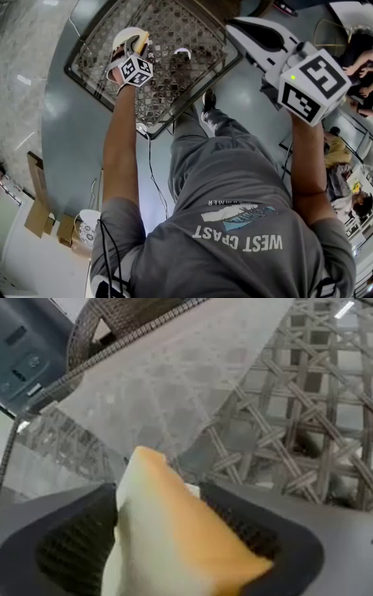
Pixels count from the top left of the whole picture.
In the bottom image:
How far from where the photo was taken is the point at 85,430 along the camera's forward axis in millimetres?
254

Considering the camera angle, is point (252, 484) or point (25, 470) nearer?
point (252, 484)

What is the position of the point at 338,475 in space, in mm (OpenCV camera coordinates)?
(109, 26, 141)

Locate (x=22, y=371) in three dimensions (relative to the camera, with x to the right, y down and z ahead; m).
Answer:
(-0.813, -0.331, 0.782)

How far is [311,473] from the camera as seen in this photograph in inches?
5.87

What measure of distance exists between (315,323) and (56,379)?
3.670ft

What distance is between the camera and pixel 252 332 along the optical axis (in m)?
0.22

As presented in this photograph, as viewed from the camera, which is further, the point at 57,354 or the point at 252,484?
the point at 57,354

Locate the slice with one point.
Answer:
(180, 562)

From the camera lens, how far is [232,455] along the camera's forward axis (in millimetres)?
179

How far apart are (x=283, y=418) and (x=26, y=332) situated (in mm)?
1066

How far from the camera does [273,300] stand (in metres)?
0.23

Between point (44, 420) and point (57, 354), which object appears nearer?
point (44, 420)

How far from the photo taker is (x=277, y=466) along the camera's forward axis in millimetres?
161

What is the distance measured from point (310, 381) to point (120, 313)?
2.134ft

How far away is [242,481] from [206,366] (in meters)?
0.14

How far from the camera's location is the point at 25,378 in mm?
814

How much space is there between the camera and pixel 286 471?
15.7cm
